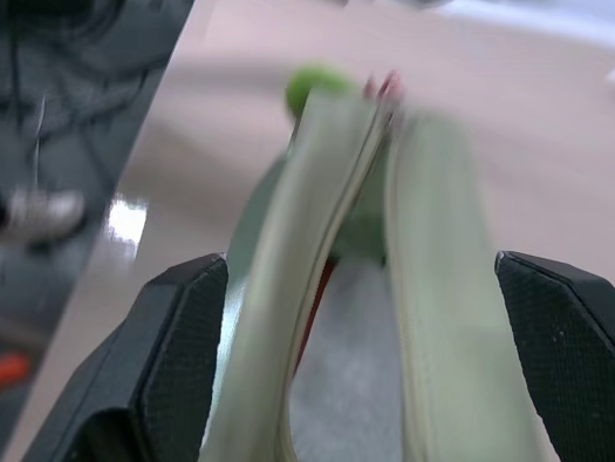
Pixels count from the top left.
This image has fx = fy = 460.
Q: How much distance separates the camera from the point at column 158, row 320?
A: ~7.1 centimetres
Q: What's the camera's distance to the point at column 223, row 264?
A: ~10.0 centimetres
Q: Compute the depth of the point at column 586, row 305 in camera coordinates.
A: ~7.2 centimetres
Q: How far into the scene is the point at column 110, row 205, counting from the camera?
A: ~34.2 centimetres
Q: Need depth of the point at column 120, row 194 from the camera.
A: ~34.9 centimetres
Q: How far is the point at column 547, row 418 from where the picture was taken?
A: ~8.2 centimetres
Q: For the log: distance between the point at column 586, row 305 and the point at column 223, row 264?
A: ~6.8 centimetres
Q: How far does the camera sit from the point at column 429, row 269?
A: ~14.0 centimetres
